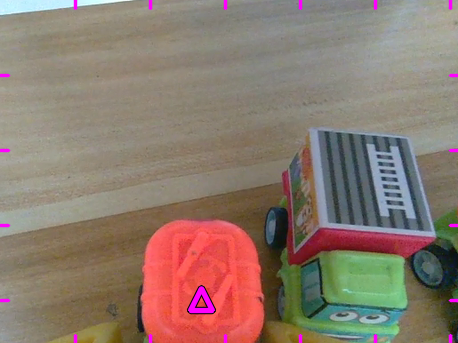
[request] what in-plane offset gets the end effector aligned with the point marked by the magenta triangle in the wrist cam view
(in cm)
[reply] Right 0.2 cm, up 2.7 cm.
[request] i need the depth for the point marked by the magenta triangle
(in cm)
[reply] Roughly 6.8 cm.
